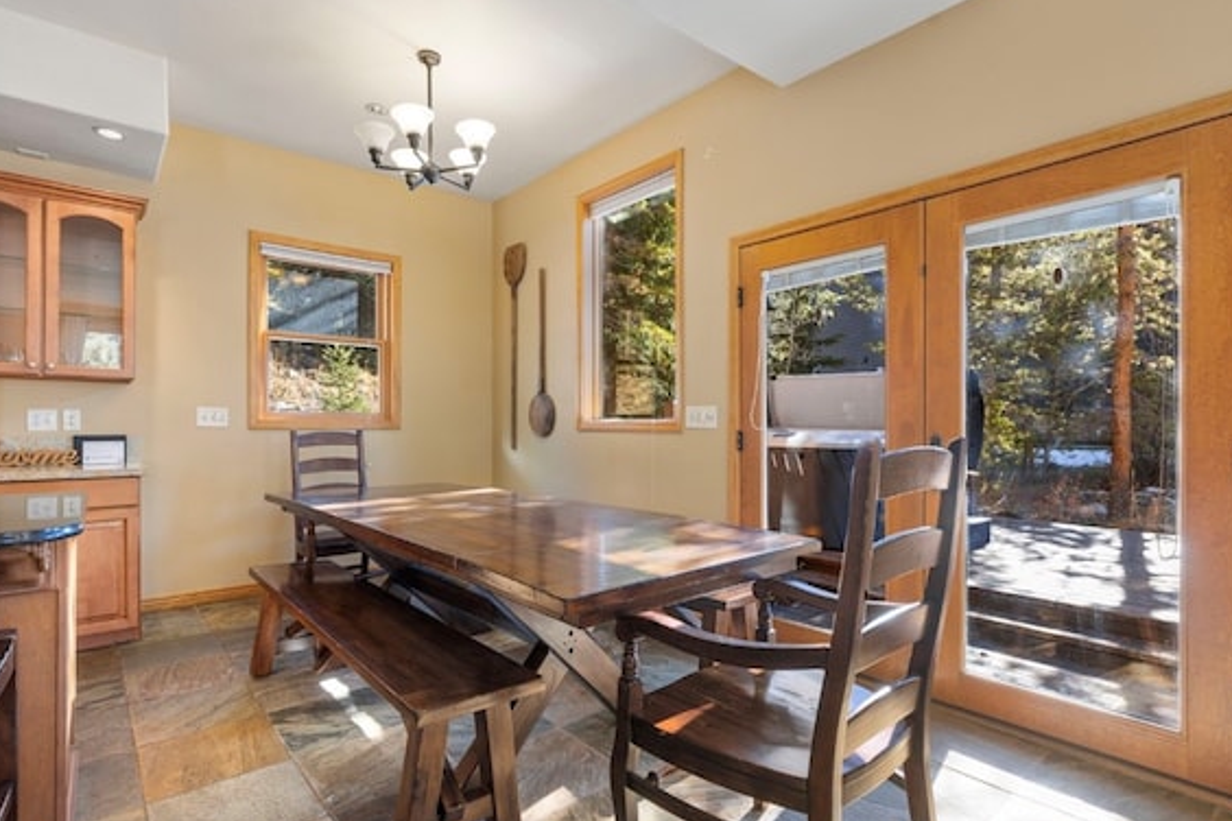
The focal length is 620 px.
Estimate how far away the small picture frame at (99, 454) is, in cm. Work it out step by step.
Opposite edges: (72, 447), (127, 446)
Actual size ~ 29.6 cm
Size in pixels = sqrt((127 - 72)**2 + (447 - 446)**2) = 55 px
Depth = focal length * actual size / size in pixels = 620 * 29.6 / 55 = 333.7 cm
